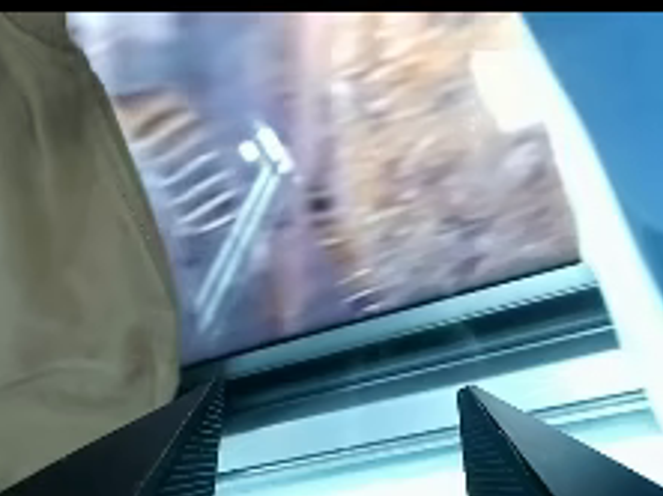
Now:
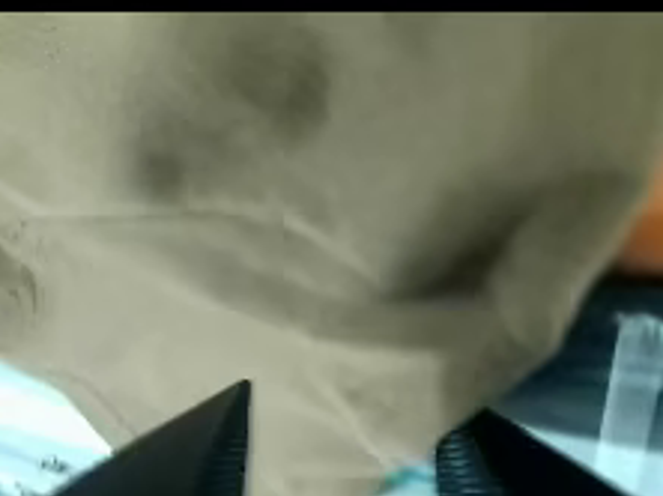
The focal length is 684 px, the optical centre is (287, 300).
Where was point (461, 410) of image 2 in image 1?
on the gripper
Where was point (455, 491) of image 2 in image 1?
on the gripper
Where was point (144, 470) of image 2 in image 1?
on the gripper
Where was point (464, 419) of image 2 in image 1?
on the gripper
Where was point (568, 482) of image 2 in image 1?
on the gripper
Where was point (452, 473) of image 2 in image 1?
on the gripper
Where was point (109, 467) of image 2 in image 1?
on the gripper
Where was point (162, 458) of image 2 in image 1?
on the gripper
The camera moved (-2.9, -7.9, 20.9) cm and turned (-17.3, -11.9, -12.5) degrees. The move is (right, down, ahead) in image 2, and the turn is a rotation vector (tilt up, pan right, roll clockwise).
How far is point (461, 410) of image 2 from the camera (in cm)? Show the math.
Same point in image 1: it moves with the camera, so can't triangulate
Estimated depth: about 14.7 cm
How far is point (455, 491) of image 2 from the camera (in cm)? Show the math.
Same point in image 1: it moves with the camera, so can't triangulate
Estimated depth: about 14.7 cm
